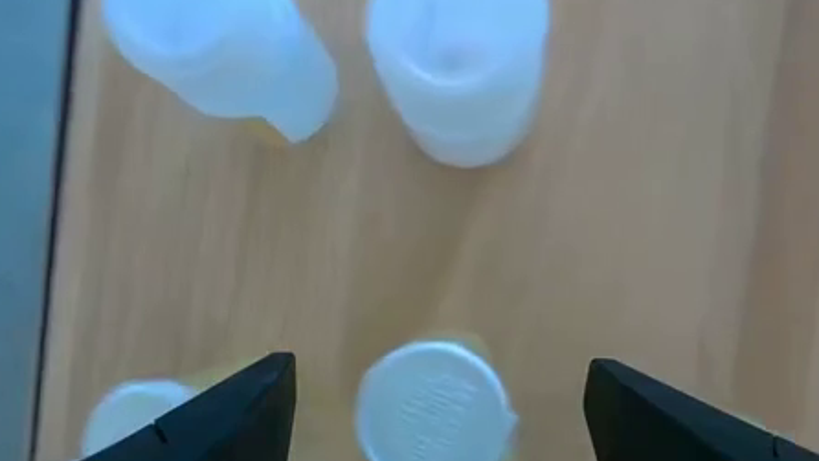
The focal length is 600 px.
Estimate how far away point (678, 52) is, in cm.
15.2
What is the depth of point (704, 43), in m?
0.151
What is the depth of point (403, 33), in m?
0.102
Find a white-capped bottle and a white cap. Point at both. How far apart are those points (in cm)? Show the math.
White-capped bottle: at (459, 8), depth ≈ 10.1 cm
White cap: at (434, 416), depth ≈ 10.3 cm
Gap in the image plane ≈ 7.0 cm
Depth gap = 10.3 - 10.1 = 0.2 cm
Straight-line distance = sqrt(gap in the image plane^2 + depth gap^2) = sqrt(7.0^2 + 0.2^2) = 7.0 cm
